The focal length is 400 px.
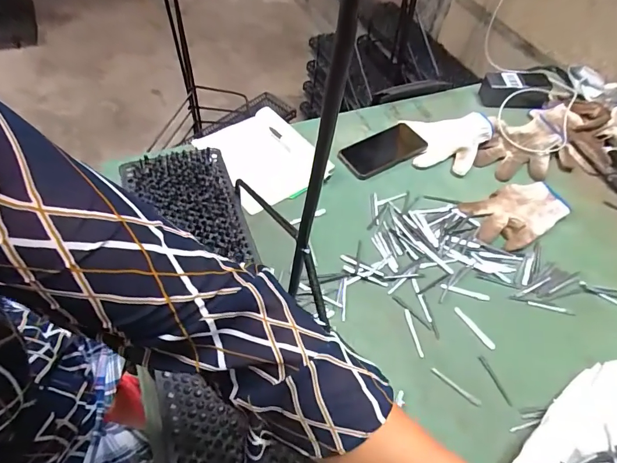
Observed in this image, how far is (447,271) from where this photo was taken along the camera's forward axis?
60.3cm

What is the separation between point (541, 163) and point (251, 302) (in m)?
0.709

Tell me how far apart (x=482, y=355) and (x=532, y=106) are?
0.591 m

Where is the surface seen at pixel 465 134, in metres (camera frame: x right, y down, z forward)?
(0.298, -0.184, 0.763)

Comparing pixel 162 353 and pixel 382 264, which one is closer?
pixel 162 353

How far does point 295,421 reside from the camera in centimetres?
26.7

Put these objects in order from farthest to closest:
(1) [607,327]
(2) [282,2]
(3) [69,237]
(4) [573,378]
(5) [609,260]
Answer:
1. (2) [282,2]
2. (5) [609,260]
3. (1) [607,327]
4. (4) [573,378]
5. (3) [69,237]

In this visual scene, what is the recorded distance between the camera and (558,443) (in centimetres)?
43.2

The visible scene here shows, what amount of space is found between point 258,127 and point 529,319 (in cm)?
55.1

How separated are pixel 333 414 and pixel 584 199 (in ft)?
2.251

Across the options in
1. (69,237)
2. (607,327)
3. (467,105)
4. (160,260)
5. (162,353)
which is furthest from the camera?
(467,105)

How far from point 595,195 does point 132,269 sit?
80.7 cm

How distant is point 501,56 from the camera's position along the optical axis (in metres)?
1.116

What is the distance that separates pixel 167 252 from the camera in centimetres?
22.6

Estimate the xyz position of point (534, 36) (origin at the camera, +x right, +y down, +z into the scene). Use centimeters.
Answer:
(58.4, -50.4, 104.0)

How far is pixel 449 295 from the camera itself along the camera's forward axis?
57.7 cm

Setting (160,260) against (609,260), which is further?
(609,260)

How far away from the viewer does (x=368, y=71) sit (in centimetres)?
133.6

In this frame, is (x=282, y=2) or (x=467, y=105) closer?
(x=467, y=105)

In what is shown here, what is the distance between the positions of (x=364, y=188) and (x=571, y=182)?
398 millimetres

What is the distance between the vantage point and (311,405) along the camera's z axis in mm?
264

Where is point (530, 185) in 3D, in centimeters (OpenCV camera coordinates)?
(39.1, -8.0, 70.6)

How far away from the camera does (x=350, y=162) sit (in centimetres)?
72.2
